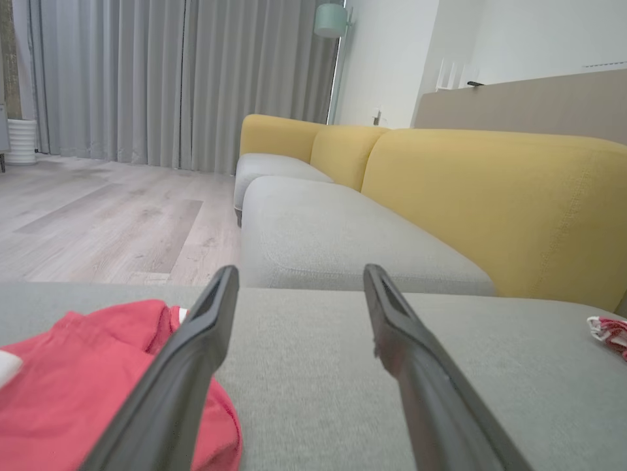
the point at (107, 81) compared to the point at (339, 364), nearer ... The point at (339, 364)
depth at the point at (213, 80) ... 3.21 meters
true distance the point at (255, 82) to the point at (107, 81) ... 1.42 meters
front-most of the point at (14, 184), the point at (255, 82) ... The point at (14, 184)
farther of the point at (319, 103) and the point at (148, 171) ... The point at (319, 103)
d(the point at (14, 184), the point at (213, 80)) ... 2.00 meters
